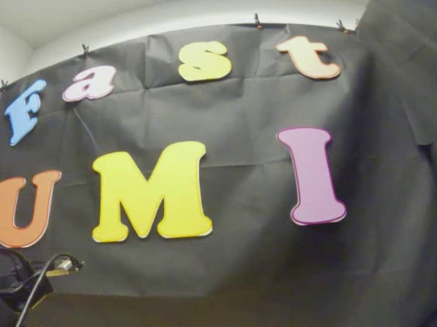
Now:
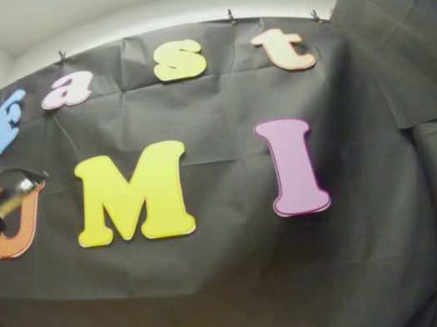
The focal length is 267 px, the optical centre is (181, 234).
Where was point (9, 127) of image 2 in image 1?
[28, 117]
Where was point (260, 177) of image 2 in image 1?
[280, 184]
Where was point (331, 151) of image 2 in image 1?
[350, 163]
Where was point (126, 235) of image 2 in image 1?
[142, 232]
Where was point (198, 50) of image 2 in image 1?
[224, 52]
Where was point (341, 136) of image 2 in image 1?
[361, 148]
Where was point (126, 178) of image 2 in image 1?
[145, 176]
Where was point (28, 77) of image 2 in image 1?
[50, 68]
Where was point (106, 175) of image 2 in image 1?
[124, 172]
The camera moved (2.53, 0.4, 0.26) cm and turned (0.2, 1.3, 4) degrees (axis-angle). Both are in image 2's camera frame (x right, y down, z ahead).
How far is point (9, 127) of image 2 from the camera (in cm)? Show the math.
Match in image 1: (28, 117)
Lens distortion: too large to triangulate
Depth by eye ≈ 97.5 cm
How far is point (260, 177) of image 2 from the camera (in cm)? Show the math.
Match in image 1: (280, 184)
Lens distortion: too large to triangulate
Depth by eye ≈ 65.2 cm
